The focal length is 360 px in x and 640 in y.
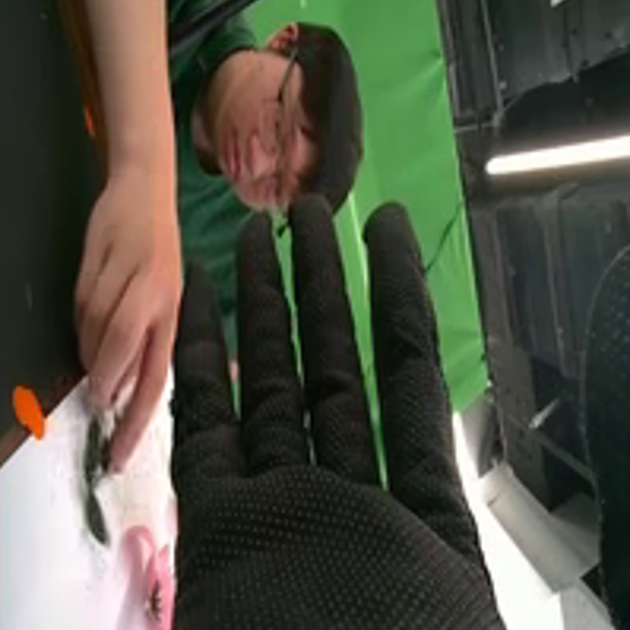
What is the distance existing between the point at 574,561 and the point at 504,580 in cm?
47.9

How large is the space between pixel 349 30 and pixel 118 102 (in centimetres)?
125.0

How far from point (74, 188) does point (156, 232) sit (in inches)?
3.88

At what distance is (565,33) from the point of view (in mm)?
1789

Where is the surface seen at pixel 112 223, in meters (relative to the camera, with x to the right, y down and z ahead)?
(-0.146, -0.037, 0.252)

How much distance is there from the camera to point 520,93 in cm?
210.2

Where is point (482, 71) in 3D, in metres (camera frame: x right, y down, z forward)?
(1.062, -0.870, 2.300)

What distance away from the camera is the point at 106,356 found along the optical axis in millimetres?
237

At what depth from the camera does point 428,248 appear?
1467 millimetres

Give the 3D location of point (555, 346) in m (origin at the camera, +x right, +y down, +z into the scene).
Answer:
(1.516, 0.113, 2.285)

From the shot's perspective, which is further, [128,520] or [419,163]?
[419,163]

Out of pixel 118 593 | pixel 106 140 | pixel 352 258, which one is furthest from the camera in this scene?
pixel 352 258

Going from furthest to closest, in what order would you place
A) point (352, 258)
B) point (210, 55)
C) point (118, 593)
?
point (352, 258) → point (210, 55) → point (118, 593)

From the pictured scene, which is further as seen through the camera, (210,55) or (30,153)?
(210,55)

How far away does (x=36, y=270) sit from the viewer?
225 mm

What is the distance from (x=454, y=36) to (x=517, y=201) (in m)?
0.750

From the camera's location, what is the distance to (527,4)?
6.353 feet

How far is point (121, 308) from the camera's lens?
239 millimetres

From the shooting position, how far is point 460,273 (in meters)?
1.498

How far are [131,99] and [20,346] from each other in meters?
0.136

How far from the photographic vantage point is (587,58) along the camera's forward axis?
1721 mm

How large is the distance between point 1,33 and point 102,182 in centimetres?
12.0

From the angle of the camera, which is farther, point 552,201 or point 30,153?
point 552,201
